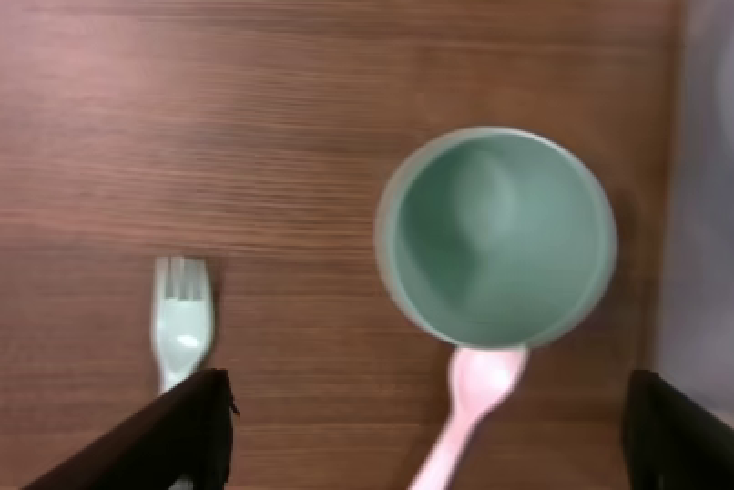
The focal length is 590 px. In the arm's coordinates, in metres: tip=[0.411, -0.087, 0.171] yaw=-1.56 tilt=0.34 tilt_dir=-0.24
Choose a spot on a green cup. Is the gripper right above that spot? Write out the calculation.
Green cup: pixel (496, 226)
Where the gripper would land: (400, 253)
Gap right in the image ~ 0.047 m
Gap up in the image ~ -0.006 m, after correcting for the viewing angle (in raw pixels, the point is above the landing spot)
Image right, in the arm's axes = (cos(yaw), sin(yaw)) = (cos(-1.56), sin(-1.56)) = (0.011, -1.000)
Image up, in the arm's axes = (-sin(yaw), cos(yaw)) = (1.000, 0.011)
Move = gap right * image right + gap up * image up = 0.047 * (0.011, -1.000) + (-0.006) * (1.000, 0.011) = (-0.005, -0.047) m
Goal = tip + move = (0.411, -0.087) + (-0.005, -0.047) = (0.406, -0.134) m
Length of the move = sqrt((-0.005)**2 + (-0.047)**2) = 0.047 m
Lined up (within 0.02 m)? 0.047 >= 0.02, so no
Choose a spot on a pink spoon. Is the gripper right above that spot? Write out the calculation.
Pink spoon: pixel (485, 368)
Where the gripper would land: (400, 253)
Gap right in the image ~ 0.044 m
Gap up in the image ~ -0.076 m
Image right, in the arm's axes = (cos(yaw), sin(yaw)) = (cos(-1.56), sin(-1.56)) = (0.011, -1.000)
Image up, in the arm's axes = (-sin(yaw), cos(yaw)) = (1.000, 0.011)
Move = gap right * image right + gap up * image up = 0.044 * (0.011, -1.000) + (-0.076) * (1.000, 0.011) = (-0.076, -0.045) m
Goal = tip + move = (0.411, -0.087) + (-0.076, -0.045) = (0.335, -0.132) m
Length of the move = sqrt((-0.076)**2 + (-0.045)**2) = 0.088 m
Lined up (within 0.02 m)? 0.088 >= 0.02, so no
